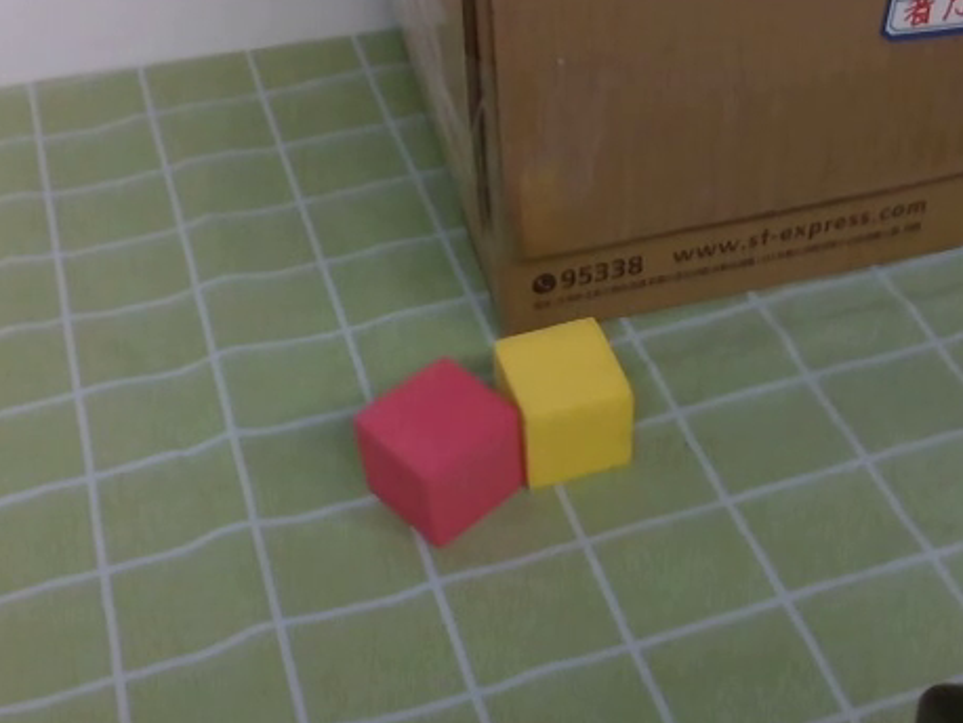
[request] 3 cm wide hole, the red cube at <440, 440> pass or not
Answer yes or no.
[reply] No
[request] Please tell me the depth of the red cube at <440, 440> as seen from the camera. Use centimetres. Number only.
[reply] 38.4
